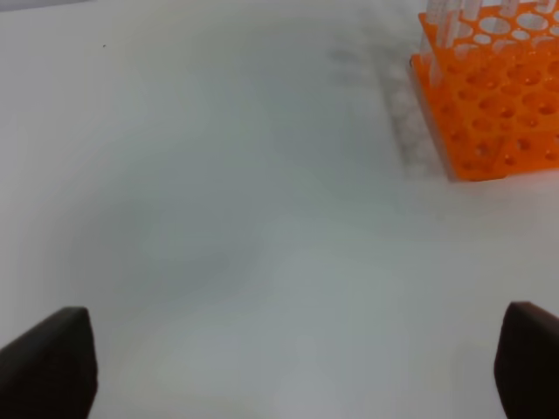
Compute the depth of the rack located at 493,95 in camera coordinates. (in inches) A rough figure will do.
Close to 16 in.
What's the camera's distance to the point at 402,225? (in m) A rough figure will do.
Looks like 0.40 m.
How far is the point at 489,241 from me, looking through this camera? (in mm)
It's roughly 387 mm from the lens.
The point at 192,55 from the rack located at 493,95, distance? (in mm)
I'd say 296 mm.
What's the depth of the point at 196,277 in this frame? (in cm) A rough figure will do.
37 cm or so.
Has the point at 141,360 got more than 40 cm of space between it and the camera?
No.
